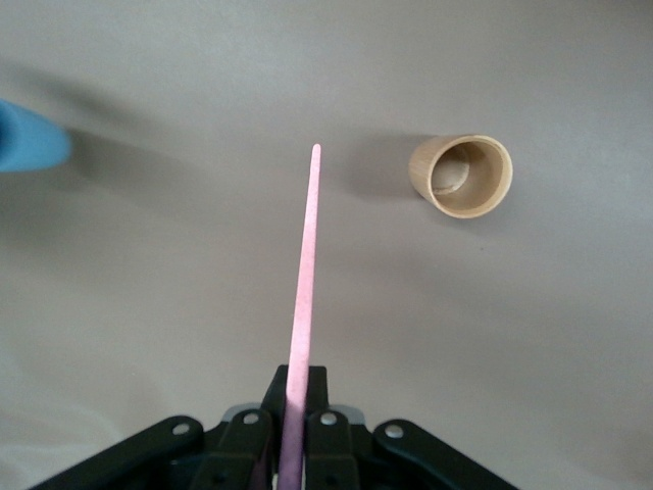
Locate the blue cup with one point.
x=24, y=139

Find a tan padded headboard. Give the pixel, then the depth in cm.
No tan padded headboard visible.

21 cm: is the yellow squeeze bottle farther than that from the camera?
Not in this picture.

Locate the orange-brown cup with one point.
x=461, y=176

